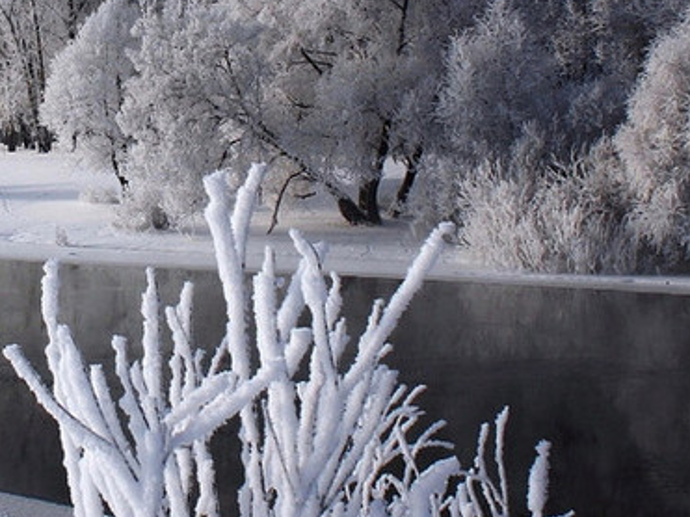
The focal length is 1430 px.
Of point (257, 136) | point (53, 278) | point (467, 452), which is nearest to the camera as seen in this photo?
point (53, 278)

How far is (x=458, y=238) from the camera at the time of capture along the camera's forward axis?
609 inches

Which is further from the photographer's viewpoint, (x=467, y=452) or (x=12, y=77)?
(x=12, y=77)

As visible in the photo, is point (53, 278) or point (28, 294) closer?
point (53, 278)

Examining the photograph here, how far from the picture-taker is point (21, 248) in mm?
16221

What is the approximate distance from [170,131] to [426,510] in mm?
15755

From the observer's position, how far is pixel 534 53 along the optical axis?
54.3 feet

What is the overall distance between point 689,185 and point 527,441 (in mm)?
7946

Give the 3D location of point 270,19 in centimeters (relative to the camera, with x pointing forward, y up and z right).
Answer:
(1851, 310, -98)

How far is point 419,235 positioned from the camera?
16710mm

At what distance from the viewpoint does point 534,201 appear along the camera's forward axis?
1472 cm

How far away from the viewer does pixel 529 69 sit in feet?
53.5

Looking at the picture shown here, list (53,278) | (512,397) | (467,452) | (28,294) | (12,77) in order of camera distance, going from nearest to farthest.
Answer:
(53,278) → (467,452) → (512,397) → (28,294) → (12,77)

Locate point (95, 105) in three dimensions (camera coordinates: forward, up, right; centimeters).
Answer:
(1985, 216, -351)

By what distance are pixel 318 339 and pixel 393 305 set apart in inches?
7.1

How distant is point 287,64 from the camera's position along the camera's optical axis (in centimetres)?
1860

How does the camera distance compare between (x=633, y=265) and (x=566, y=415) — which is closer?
(x=566, y=415)

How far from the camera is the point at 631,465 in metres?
6.42

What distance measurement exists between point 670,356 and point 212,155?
883 centimetres

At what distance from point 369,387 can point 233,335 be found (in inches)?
11.6

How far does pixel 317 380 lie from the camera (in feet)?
5.43

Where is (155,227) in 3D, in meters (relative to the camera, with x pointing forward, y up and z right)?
(17.60, 0.38, -2.36)

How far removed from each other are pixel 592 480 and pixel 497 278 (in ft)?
24.8
